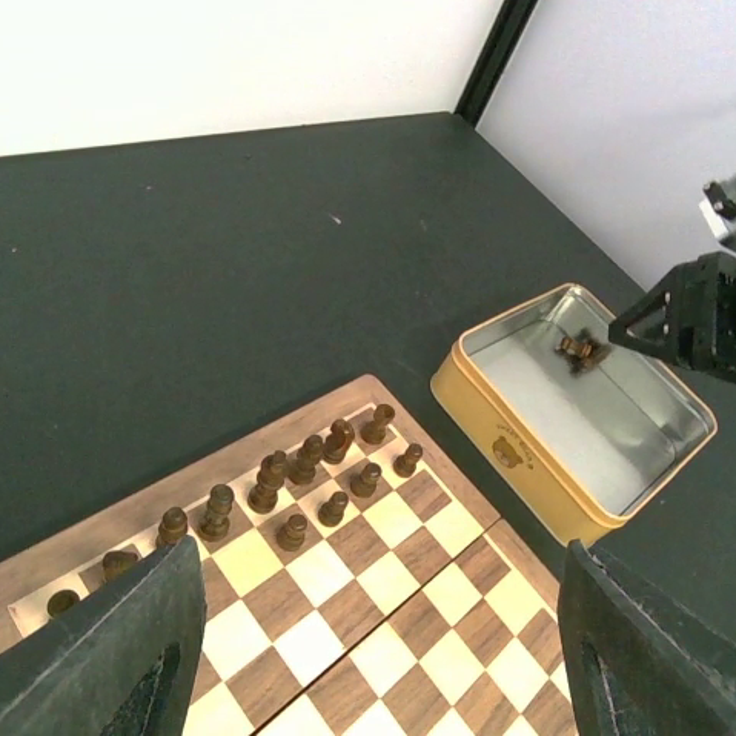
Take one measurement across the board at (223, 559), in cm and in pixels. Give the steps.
Real size ≈ 14.2 cm
Endpoints: (178, 472), (294, 696)
Apparent size = √((294 - 178)² + (696 - 472)²) = 252 px
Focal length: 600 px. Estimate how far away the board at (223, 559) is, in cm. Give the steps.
Distance = focal length × real size / apparent size = 600 × 14.2 / 252 = 33.8 cm
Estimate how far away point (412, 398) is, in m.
0.490
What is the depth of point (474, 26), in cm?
76.4
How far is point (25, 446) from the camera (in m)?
0.368
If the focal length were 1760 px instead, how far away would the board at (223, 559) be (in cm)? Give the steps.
Distance = focal length × real size / apparent size = 1760 × 14.2 / 252 = 99.2 cm
